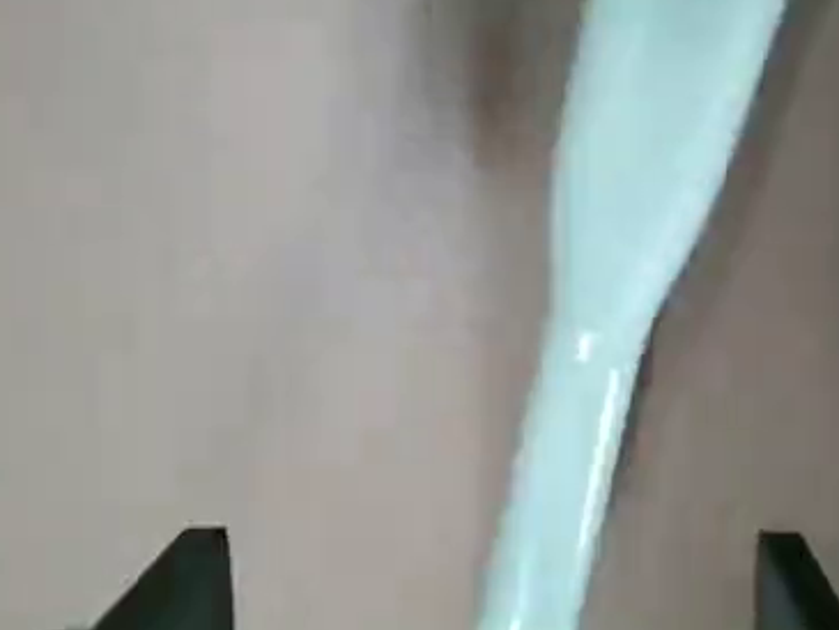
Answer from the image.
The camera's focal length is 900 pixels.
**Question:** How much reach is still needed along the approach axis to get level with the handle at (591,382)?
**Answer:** 2.2 in

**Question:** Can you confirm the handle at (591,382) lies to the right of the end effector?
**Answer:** yes

